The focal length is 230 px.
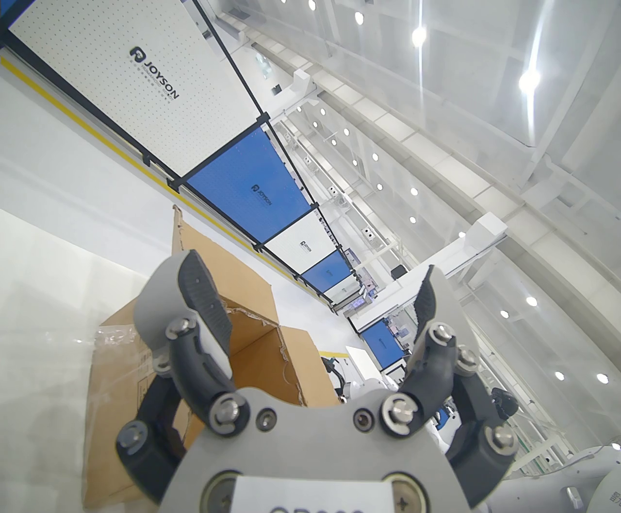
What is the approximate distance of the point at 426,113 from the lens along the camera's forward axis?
28.138ft

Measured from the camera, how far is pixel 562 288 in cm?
659.8

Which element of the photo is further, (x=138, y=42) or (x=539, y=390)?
(x=539, y=390)

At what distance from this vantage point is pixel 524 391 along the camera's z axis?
7.975 metres

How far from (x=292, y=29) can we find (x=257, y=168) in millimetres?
12460

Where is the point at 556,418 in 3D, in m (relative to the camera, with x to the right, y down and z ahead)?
(8.544, 5.755, 7.257)

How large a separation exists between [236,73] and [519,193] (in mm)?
9014

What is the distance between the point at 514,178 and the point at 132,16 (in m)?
10.021

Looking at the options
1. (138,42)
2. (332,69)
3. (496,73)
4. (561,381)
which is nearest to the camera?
(138,42)

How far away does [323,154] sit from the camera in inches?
448.89

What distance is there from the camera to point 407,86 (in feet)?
27.801

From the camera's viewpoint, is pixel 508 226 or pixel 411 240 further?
pixel 411 240

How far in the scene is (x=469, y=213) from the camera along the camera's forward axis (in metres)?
8.373

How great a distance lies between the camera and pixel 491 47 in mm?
5648

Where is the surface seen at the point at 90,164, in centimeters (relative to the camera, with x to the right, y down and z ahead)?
(-144.8, -59.2, 139.2)

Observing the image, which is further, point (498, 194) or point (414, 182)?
point (414, 182)

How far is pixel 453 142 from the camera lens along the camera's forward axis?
838.0 cm

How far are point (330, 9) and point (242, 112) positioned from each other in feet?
33.785

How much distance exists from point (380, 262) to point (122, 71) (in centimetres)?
955.2

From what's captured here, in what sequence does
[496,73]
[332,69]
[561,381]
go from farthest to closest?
[332,69] → [561,381] → [496,73]

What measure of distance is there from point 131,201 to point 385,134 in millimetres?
10210

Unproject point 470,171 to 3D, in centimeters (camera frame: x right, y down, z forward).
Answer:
(557.7, -310.5, 818.6)

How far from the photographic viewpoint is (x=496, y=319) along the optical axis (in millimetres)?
8997
